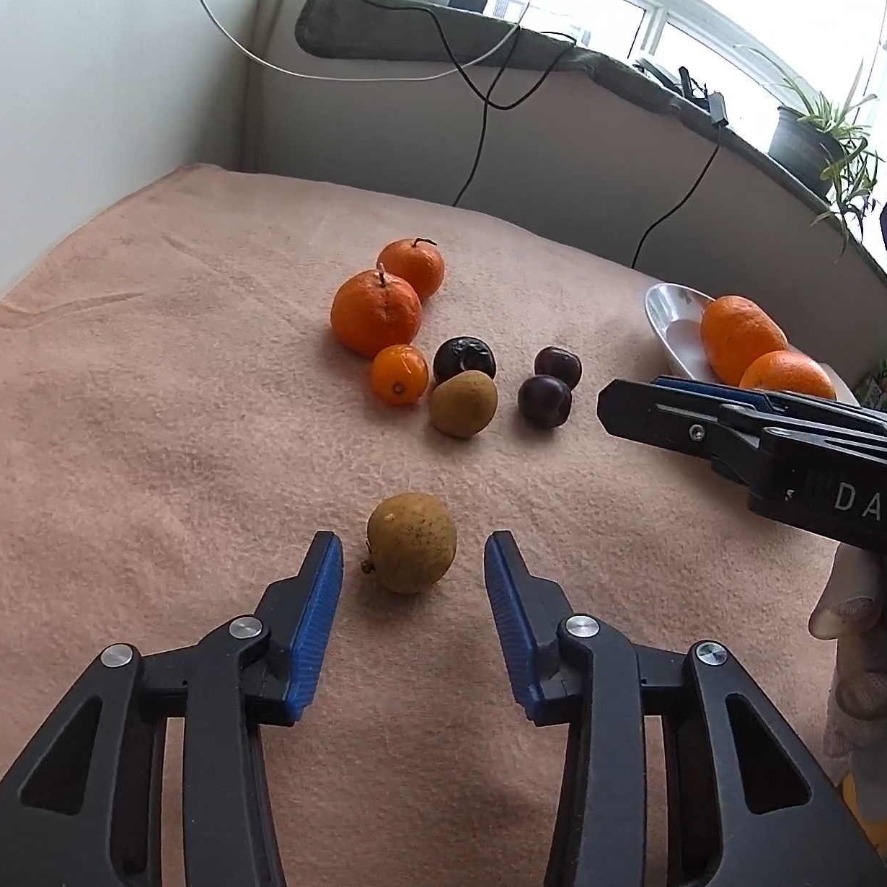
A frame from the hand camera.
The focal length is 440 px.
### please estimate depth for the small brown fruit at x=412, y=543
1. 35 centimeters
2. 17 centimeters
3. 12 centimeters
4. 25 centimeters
3.

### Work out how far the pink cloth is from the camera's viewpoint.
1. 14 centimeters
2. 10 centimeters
1.

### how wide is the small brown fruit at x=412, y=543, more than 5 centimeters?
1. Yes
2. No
2.

